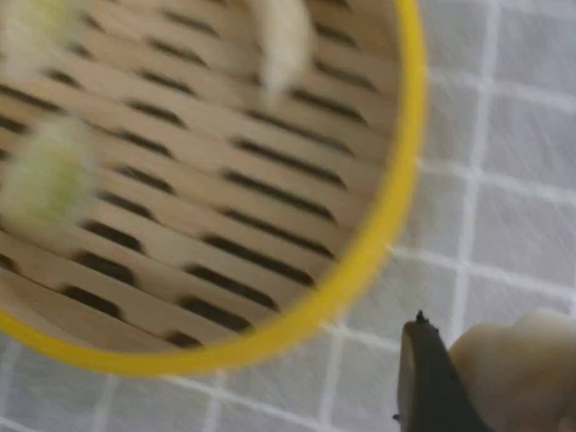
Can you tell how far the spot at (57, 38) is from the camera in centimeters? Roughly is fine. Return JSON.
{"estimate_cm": 26}
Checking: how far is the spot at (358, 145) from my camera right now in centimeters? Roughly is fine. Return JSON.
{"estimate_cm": 24}
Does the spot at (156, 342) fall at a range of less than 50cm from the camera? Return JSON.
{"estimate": true}
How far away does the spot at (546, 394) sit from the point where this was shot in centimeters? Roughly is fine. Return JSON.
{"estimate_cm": 11}
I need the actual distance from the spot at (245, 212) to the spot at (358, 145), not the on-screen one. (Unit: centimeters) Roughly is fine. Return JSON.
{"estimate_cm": 5}
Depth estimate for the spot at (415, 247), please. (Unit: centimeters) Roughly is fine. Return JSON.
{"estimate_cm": 26}
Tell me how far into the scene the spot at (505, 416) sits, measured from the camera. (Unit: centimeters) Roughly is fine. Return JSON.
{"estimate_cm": 11}
